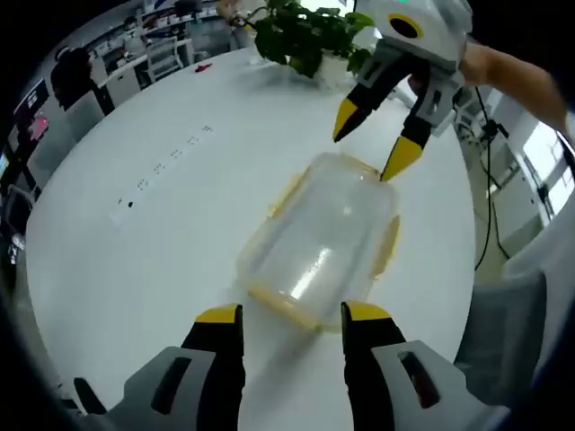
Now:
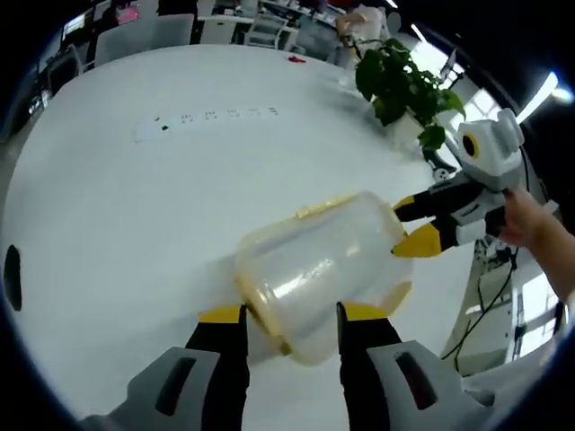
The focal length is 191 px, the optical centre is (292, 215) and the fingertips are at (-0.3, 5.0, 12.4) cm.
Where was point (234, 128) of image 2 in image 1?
[185, 166]
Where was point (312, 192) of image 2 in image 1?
[275, 180]
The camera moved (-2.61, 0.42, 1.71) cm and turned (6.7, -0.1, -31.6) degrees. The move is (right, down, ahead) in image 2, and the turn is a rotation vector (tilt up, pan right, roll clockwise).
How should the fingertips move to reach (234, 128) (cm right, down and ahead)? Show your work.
In image 1: (185, 166)
Lens distortion: too large to triangulate
Depth by eye ≈ 27.4 cm
Right of the camera ≈ -9.2 cm
Down from the camera ≈ -14.0 cm
From the fingertips = (right, down, depth) - fingertips = (-9.2, -14.0, 27.4) - (-0.3, 5.0, 12.4) = (-8.9, -19.0, 15.0) cm
Would the fingertips close on that exact spot? no
